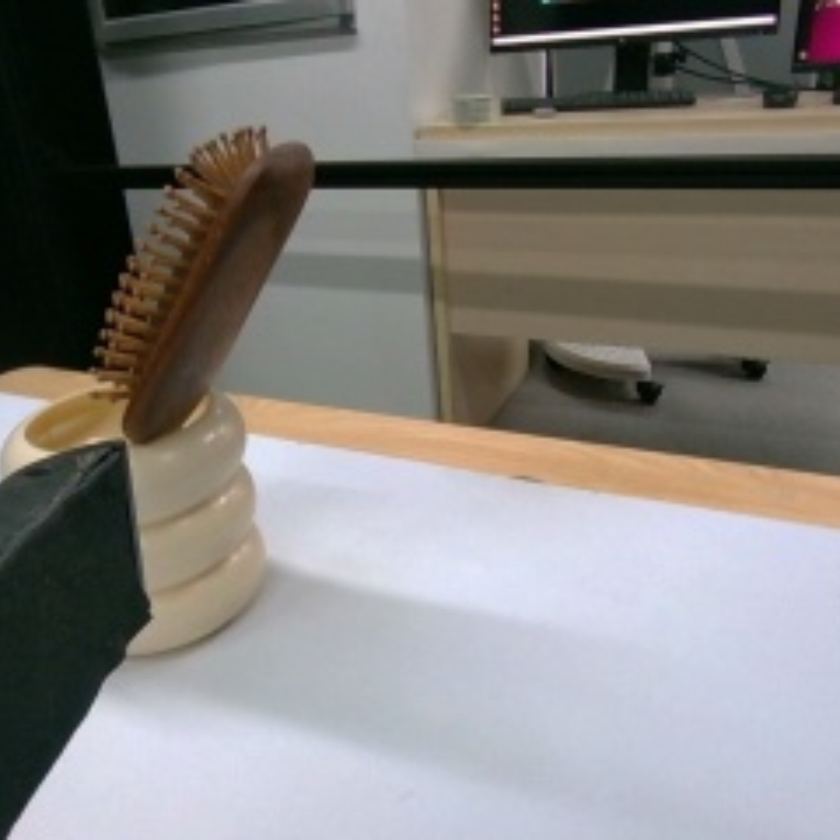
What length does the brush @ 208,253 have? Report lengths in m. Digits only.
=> 0.12
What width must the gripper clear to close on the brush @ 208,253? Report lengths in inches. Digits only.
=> 2
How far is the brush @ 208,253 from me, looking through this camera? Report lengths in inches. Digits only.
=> 10
